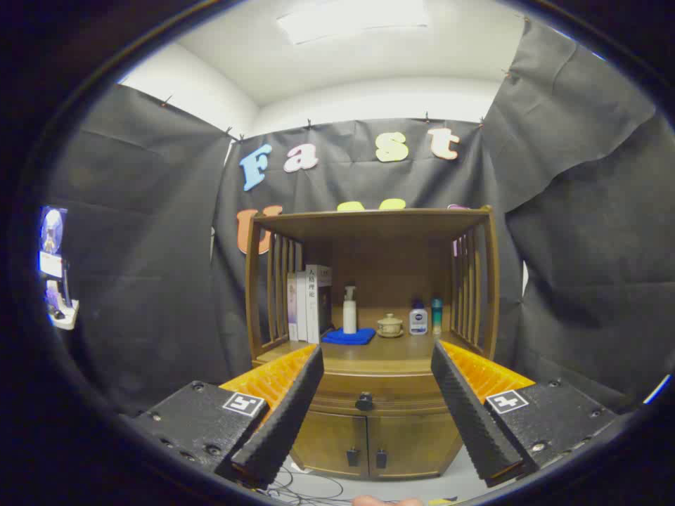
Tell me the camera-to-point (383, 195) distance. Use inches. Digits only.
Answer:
44.2
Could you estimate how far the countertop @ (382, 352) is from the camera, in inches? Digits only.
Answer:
21.0
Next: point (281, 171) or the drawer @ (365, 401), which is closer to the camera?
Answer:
drawer @ (365, 401)
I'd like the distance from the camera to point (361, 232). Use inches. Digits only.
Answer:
24.9
